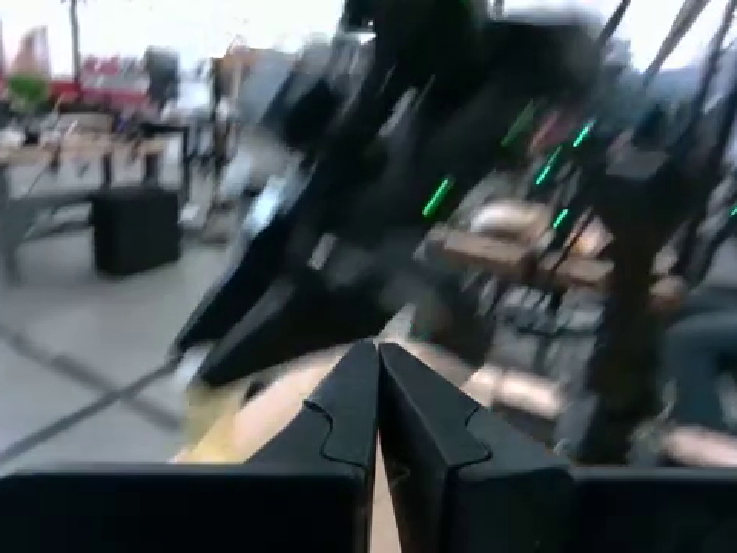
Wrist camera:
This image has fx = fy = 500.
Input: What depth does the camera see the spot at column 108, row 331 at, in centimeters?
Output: Close to 253.8 cm.
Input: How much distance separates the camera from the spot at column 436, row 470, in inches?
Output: Estimated at 2.5 in.
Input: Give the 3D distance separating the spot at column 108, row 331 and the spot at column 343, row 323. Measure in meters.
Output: approx 2.701 m
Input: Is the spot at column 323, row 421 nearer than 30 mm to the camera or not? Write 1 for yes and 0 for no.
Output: 0
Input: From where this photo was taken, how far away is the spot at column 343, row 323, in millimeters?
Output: 223 mm or so.
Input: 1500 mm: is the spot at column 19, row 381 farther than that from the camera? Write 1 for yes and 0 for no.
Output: 1
